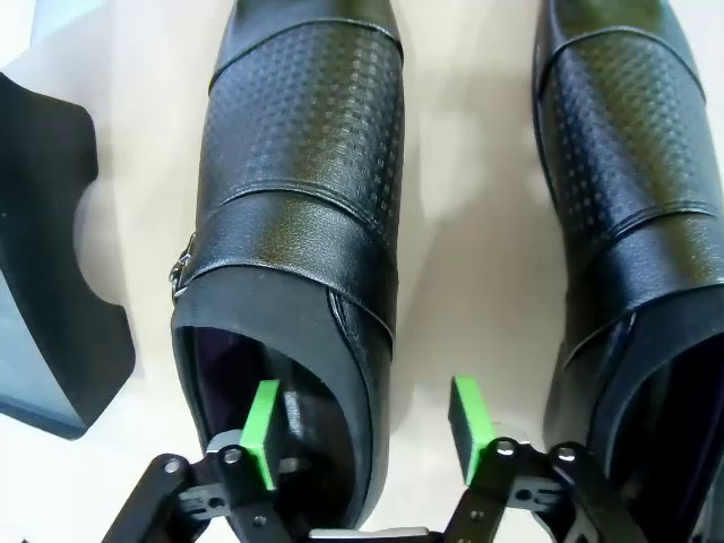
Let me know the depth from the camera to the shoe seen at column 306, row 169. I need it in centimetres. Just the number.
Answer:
12.4
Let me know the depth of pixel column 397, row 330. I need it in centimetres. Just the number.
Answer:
19.7
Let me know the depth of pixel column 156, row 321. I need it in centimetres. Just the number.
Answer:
22.1
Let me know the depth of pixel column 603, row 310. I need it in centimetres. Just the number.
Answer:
10.8
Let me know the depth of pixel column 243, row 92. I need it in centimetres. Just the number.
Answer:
13.9
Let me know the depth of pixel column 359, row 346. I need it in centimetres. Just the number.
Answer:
11.5
